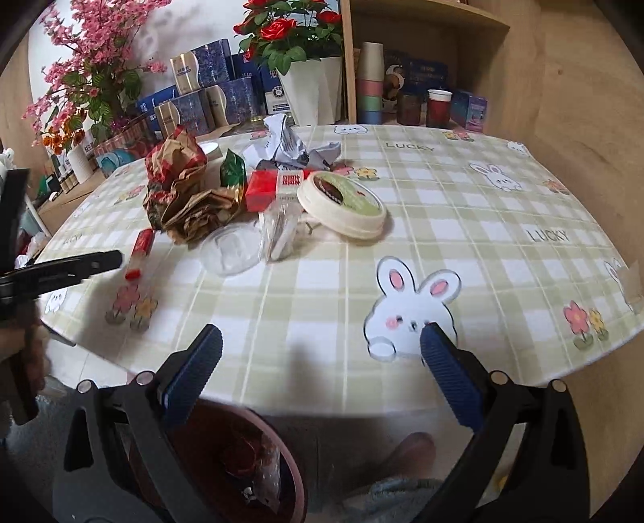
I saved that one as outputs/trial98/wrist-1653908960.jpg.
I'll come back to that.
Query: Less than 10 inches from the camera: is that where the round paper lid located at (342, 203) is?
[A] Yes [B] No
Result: [A]
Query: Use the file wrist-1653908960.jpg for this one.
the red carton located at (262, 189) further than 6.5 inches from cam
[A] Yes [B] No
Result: [A]
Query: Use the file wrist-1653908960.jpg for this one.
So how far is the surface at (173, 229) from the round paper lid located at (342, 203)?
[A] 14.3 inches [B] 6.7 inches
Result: [B]
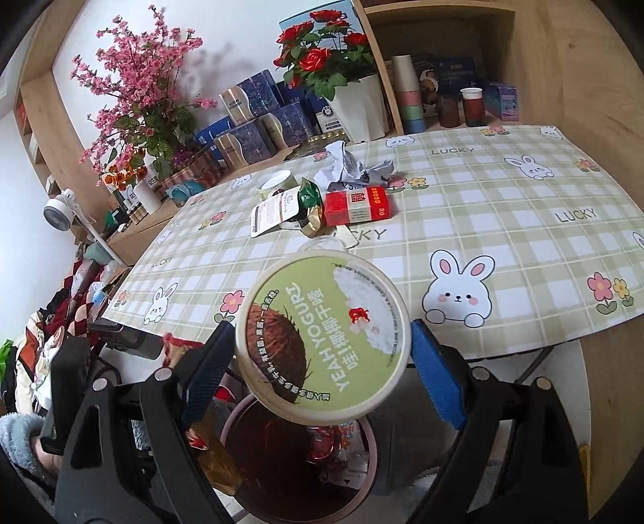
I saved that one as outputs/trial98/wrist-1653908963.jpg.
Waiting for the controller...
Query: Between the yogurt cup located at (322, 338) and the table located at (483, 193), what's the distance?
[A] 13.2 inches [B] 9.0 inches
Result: [A]
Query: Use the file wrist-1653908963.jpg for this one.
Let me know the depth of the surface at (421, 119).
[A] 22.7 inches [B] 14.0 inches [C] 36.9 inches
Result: [A]
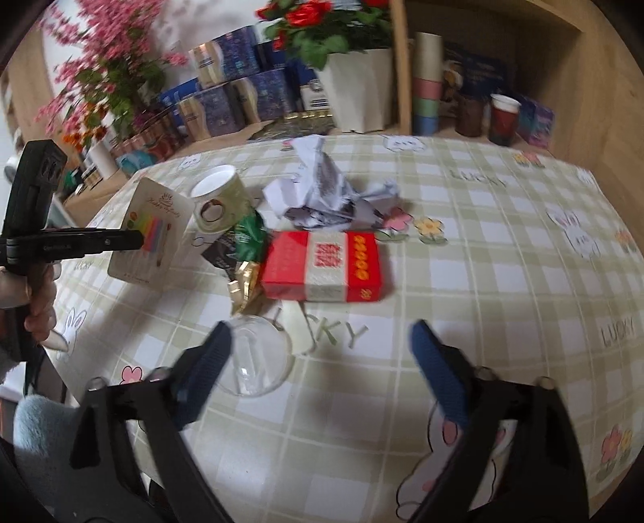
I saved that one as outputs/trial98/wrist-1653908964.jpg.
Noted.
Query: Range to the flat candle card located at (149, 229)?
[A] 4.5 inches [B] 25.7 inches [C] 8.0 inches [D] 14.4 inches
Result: [C]
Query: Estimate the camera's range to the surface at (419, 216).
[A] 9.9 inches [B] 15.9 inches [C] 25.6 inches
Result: [A]
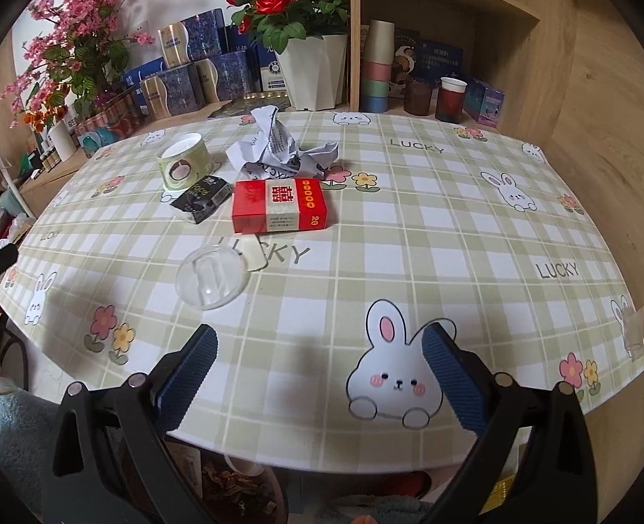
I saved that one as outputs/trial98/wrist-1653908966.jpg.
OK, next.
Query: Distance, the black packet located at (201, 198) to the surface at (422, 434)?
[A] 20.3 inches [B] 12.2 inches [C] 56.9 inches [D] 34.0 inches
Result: [B]
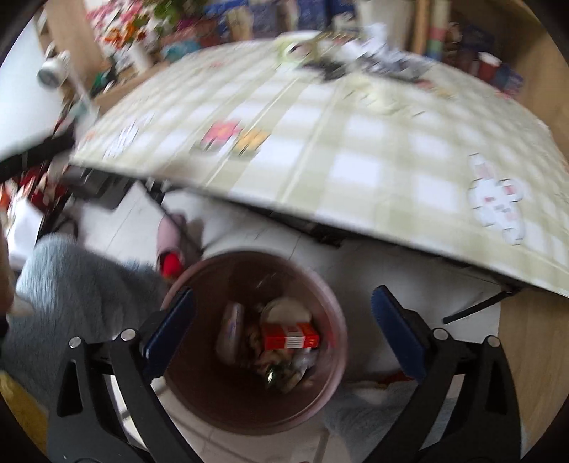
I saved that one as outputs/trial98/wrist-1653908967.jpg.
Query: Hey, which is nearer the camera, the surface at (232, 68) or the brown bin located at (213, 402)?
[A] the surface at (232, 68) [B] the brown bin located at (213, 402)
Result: [B]
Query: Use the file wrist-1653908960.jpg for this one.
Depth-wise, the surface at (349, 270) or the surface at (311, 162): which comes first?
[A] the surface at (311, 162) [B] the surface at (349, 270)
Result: [B]
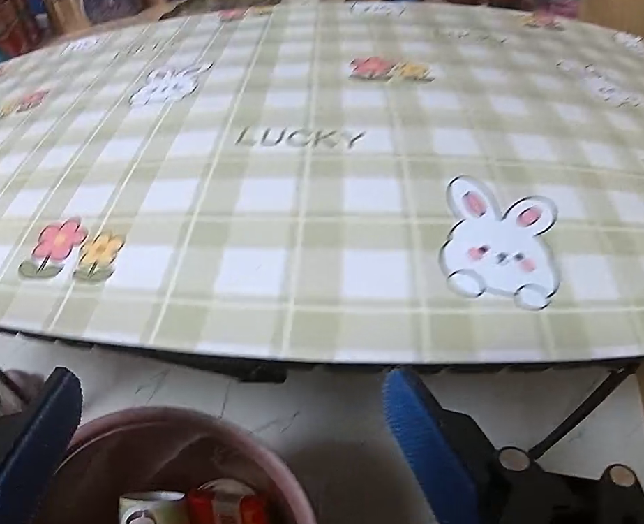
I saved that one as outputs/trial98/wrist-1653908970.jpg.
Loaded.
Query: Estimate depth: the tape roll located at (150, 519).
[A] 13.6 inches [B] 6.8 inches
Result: [A]
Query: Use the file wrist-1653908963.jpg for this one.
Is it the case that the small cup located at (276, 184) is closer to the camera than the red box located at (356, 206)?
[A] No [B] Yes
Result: [A]
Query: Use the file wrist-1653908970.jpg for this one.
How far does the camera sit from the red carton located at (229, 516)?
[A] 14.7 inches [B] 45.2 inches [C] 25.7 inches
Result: [A]
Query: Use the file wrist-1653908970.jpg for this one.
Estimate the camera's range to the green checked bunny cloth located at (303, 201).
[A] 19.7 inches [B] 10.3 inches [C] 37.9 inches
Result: [B]
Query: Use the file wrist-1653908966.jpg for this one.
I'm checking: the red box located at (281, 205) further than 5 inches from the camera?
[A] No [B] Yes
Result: [B]
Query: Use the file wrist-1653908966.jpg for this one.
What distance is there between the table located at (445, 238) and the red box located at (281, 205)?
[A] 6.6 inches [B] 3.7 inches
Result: [A]
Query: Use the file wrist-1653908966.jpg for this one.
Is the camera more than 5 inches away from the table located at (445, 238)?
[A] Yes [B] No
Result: [A]
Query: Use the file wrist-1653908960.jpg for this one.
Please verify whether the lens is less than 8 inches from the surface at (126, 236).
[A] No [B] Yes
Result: [A]
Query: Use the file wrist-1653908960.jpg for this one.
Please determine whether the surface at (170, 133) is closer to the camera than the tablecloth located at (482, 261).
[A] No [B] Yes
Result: [A]
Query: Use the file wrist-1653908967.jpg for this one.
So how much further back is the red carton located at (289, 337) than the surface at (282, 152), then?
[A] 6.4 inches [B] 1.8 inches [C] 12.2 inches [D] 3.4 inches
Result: [A]
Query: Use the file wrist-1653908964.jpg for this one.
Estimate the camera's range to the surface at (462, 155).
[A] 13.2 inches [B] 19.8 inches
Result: [A]
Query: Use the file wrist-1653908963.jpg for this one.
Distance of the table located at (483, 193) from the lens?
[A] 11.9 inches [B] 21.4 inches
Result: [A]
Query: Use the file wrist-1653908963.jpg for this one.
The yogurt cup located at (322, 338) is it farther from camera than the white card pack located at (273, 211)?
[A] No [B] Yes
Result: [A]
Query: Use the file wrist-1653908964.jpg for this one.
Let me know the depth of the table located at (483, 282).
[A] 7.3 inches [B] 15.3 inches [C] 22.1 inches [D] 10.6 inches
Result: [A]
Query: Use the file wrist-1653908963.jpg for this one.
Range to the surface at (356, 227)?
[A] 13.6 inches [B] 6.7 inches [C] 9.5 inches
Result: [A]
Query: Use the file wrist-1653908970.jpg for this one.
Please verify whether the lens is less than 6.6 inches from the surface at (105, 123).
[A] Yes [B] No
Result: [B]
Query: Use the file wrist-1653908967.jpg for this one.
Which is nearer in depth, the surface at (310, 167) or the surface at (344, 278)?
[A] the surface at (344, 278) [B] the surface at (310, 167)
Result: [B]
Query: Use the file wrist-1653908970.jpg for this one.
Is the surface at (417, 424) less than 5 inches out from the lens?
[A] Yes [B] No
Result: [A]
